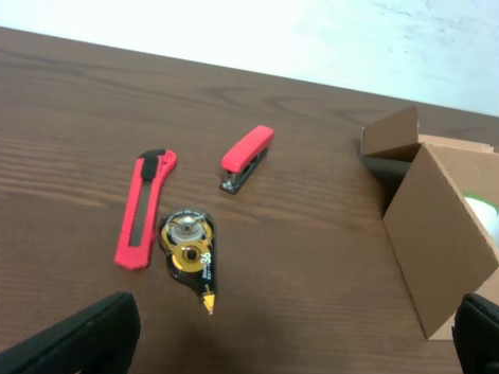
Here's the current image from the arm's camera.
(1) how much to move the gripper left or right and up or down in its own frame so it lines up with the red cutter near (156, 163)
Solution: Move 0.14 meters left and 0.05 meters down.
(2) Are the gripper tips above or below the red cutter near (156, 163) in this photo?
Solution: In the photo, the gripper tips are below the red cutter near (156, 163).
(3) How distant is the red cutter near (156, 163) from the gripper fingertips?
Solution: The red cutter near (156, 163) is 0.29 meters away.
